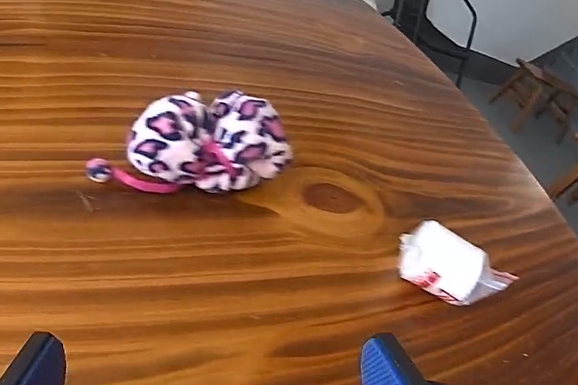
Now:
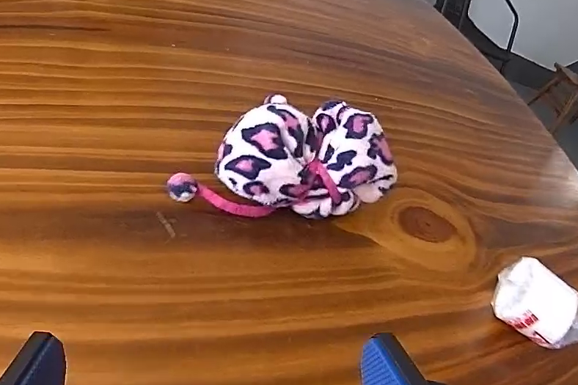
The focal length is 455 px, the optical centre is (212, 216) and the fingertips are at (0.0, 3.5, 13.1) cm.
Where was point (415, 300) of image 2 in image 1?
[314, 261]
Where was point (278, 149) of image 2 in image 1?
[175, 132]
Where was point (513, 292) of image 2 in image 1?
[415, 252]
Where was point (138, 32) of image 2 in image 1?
[82, 45]
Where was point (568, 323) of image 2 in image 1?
[474, 279]
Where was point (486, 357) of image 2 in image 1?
[392, 313]
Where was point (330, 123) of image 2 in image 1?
[226, 109]
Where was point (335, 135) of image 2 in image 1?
[228, 118]
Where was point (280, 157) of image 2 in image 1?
[176, 139]
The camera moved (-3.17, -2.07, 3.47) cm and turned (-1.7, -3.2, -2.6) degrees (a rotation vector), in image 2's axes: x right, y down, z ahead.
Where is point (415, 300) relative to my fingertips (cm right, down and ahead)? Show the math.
In image 1: (314, 261)
Lens distortion: too large to triangulate
Depth: about 20.4 cm
Right of the camera: about 10.0 cm
Down from the camera: about 4.1 cm
From the fingertips = (right, down, depth) - fingertips = (10.0, 4.1, 20.4) - (0.0, 3.5, 13.1) = (10.0, 0.6, 7.3) cm
Between the fingers? no
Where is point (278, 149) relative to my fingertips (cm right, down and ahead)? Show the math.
In image 1: (175, 132)
Lens distortion: small
Without the rotation = (175, 132) rotated by (1.7, 3.2, 2.6) degrees = (205, 117)
Shift in x = 205 - 278 = -73 px
Pixels from centre = 205 - 212 = -7 px
Depth = (focal length * move right - pixels from centre * move ahead) / shift = (455 * (-3.17) - (-7) * 3.47) / (-73) = (-1442.35 - (-24.29)) / (-73) = -1418.06 / (-73) = 19.4 cm
Right of the camera = (x - centre x) * depth / focal length = (278 - 212) * 19.4 / 455 = 2.8 cm
Down from the camera = (y - centre y) * depth / focal length = (149 - 216) * 19.4 / 455 = -2.9 cm
From the fingertips = (right, down, depth) - fingertips = (2.8, -2.9, 19.4) - (0.0, 3.5, 13.1) = (2.8, -6.4, 6.3) cm
Between the fingers? no
